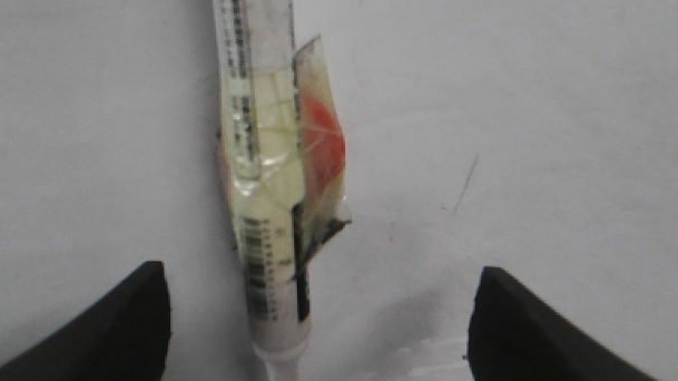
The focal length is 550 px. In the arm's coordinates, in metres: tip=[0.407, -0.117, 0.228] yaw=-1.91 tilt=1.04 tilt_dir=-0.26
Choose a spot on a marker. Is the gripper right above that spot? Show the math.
Marker: pixel (256, 181)
Going straight down, the gripper lands at: (338, 380)
Gap right in the image ≈ -0.011 m
Gap up in the image ≈ 0.016 m
Image right, in the arm's axes = (cos(yaw), sin(yaw)) = (cos(-1.91), sin(-1.91)) = (-0.333, -0.943)
Image up, in the arm's axes = (-sin(yaw), cos(yaw)) = (0.943, -0.333)
Move = gap right × image right + gap up × image up = -0.011 × (-0.333, -0.943) + 0.016 × (0.943, -0.333) = (0.019, 0.005) m
New position = tip + move = (0.407, -0.117) + (0.019, 0.005) = (0.426, -0.112) m
Distance to move = √(0.019² + 0.005²) = 0.01965 m
Lined up (within 0.02 m)? 0.01965 < 0.02, so yes
